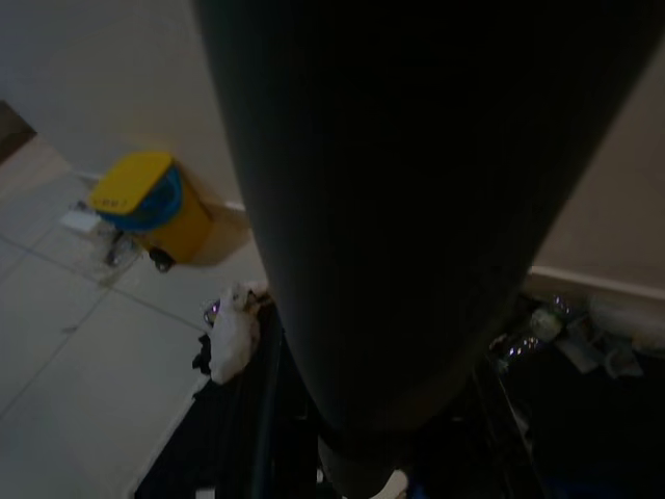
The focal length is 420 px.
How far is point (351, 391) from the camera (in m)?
0.06
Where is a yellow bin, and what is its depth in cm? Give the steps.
Position in the image: (143, 197)
Edges: (133, 233), (183, 178)
Span in pixels = √((183 − 133)² + (233 − 178)²) = 74 px
True span ≈ 16.1 cm
Distance from the camera = focal length × true span / span in pixels = 420 × 16.1 / 74 = 91.4 cm
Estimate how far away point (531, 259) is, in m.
0.05
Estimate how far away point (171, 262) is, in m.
0.98
